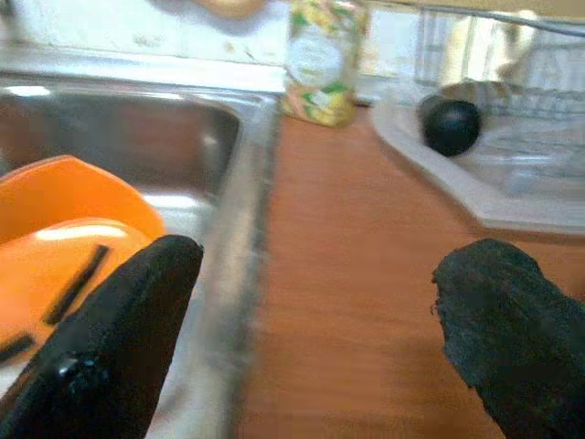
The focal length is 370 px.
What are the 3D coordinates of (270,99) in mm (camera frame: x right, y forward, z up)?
(-27, 440, 140)

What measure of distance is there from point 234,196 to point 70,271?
212 mm

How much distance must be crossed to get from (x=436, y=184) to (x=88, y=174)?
13.58 inches

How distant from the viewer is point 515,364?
0.071 meters

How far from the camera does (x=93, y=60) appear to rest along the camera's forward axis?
47.7 centimetres

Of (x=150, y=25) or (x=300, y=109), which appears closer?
(x=300, y=109)

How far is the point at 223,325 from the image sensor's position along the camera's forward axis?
0.160m

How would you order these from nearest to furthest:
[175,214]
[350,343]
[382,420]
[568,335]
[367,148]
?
[568,335], [382,420], [350,343], [367,148], [175,214]

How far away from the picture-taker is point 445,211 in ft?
0.872

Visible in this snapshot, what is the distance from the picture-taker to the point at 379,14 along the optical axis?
45.6cm

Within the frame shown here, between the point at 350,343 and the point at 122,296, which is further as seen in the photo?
the point at 350,343

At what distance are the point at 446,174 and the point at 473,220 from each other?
0.040 metres

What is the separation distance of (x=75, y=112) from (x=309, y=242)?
37.3 centimetres

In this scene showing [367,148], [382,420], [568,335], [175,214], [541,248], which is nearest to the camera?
[568,335]

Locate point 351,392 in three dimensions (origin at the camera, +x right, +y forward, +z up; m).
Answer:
(0.023, 0.144, -0.069)

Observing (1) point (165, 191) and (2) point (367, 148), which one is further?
(1) point (165, 191)

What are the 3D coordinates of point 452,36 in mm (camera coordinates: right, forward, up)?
(170, 389, 192)

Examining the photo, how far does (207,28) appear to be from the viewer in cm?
47.2

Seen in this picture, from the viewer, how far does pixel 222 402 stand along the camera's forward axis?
13.2 cm

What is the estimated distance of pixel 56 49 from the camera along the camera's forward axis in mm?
486

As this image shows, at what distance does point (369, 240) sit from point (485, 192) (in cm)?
9.2

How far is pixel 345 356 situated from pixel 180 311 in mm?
94

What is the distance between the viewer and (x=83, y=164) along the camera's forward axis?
1.265 ft
